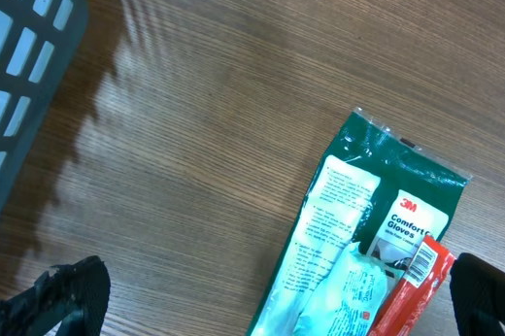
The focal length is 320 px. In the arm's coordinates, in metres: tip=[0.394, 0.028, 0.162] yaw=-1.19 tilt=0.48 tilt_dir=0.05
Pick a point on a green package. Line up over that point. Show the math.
Green package: pixel (382, 196)
Spot straight below the gripper: (252, 201)
Offset right in the image ≈ 0.110 m
Offset up in the image ≈ 0.004 m
Image right, in the arm's axes = (cos(yaw), sin(yaw)) = (cos(-1.19), sin(-1.19)) = (0.372, -0.928)
Image up, in the arm's axes = (-sin(yaw), cos(yaw)) = (0.928, 0.372)
Move = offset right · image right + offset up · image up = 0.110 · (0.372, -0.928) + 0.004 · (0.928, 0.372) = (0.045, -0.101) m
Target = tip + move = (0.394, 0.028) + (0.045, -0.101) = (0.439, -0.073) m
Length of the move = √(0.045² + (-0.101)²) = 0.111 m
Lined up already (within 0.02 m)? 0.111 ≥ 0.02, so no
